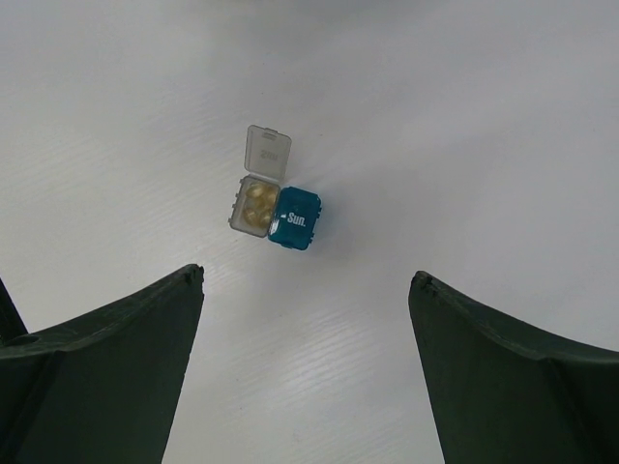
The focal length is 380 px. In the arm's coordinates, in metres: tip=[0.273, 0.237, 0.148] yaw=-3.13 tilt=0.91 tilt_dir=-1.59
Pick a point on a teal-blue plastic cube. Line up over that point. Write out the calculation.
Teal-blue plastic cube: at (297, 210)
Going straight down, the gripper lands at: (299, 261)
Gap right in the image: about -0.002 m
Gap up in the image: about 0.036 m
Image right, in the arm's axes = (cos(yaw), sin(yaw)) = (cos(-3.13), sin(-3.13)) = (-1.000, -0.012)
Image up, in the arm's axes = (-sin(yaw), cos(yaw)) = (0.012, -1.000)
Move = gap right * image right + gap up * image up = -0.002 * (-1.000, -0.012) + 0.036 * (0.012, -1.000) = (0.002, -0.036) m
New position = tip + move = (0.273, 0.237) + (0.002, -0.036) = (0.275, 0.201) m
Distance to move = sqrt(0.002^2 + (-0.036)^2) = 0.036 m
Lined up already (within 0.02 m)? 0.036 >= 0.02, so no
